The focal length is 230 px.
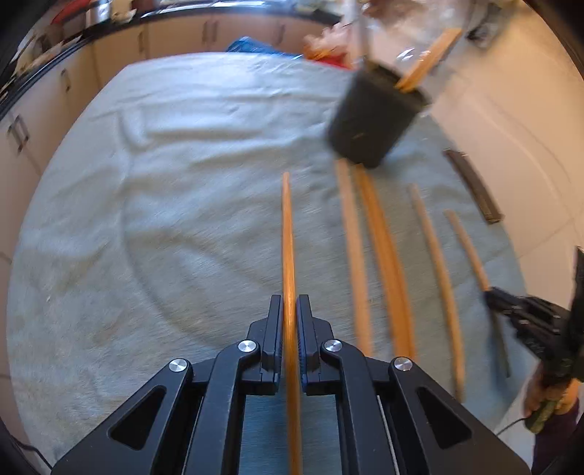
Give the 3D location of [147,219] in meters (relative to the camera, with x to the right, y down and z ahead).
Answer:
(-0.105, -0.018, 0.140)

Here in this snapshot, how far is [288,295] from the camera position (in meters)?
0.128

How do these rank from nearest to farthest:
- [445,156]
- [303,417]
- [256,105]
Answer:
[303,417]
[256,105]
[445,156]

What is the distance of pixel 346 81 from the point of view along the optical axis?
0.352m

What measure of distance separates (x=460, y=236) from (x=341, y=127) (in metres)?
0.192

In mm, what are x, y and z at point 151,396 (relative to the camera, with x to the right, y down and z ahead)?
(-41, 46, 46)

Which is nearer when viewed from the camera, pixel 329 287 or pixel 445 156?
pixel 329 287

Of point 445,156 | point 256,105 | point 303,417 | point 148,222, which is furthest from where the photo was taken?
point 445,156

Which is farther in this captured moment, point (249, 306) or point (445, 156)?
point (445, 156)

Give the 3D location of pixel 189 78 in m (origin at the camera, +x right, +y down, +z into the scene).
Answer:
(-0.153, -0.250, 0.247)

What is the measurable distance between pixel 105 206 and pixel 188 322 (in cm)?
11.8

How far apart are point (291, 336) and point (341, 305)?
5.0 cm

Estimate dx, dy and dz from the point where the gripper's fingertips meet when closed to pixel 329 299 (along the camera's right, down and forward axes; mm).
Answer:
(27, 3, 17)

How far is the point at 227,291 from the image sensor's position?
134 millimetres

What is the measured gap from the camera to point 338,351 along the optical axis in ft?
0.238

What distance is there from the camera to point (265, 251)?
152 millimetres

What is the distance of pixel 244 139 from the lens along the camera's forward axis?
199 millimetres

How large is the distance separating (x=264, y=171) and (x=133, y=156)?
12.9cm

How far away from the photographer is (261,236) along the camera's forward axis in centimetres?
15.7

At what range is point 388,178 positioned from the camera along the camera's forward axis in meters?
0.226

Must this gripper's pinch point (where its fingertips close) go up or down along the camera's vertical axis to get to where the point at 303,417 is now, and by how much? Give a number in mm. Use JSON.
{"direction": "down", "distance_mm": 71}

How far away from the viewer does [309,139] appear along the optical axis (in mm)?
222

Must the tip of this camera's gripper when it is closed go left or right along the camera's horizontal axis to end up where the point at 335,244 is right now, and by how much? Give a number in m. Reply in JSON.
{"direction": "right", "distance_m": 0.034}

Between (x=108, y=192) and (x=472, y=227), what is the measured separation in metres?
0.422

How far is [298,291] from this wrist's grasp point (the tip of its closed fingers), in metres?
0.015

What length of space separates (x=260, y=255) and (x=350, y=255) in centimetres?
6.8
